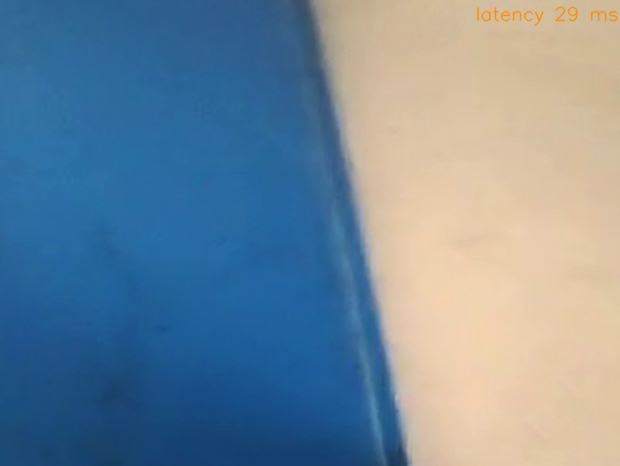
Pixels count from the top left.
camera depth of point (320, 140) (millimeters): 142
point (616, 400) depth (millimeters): 124
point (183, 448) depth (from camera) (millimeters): 132
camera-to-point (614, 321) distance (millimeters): 126
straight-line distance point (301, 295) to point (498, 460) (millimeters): 32
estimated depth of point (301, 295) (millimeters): 136
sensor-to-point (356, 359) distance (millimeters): 132
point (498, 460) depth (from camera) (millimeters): 128
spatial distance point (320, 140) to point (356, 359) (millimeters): 30
